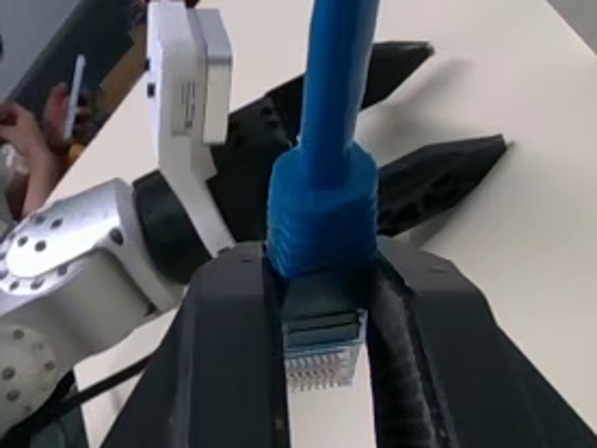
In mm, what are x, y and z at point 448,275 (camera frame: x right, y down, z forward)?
(15, 5, 86)

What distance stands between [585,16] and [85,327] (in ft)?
0.671

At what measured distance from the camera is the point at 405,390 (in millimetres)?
75

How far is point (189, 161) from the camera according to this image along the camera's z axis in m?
0.277

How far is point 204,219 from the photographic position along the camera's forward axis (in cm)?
29.1

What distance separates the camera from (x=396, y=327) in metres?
0.081

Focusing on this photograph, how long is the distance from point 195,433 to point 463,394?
0.84 inches

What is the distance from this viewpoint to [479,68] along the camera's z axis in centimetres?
35.4

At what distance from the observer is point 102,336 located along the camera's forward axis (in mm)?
320

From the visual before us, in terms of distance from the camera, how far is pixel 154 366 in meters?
0.073

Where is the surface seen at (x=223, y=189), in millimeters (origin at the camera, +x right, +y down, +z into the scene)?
(-26, -12, 293)

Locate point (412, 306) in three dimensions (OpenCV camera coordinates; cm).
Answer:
(1.0, 0.7, 7.9)

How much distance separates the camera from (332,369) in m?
0.108

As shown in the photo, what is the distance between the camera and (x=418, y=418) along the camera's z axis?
0.233 ft
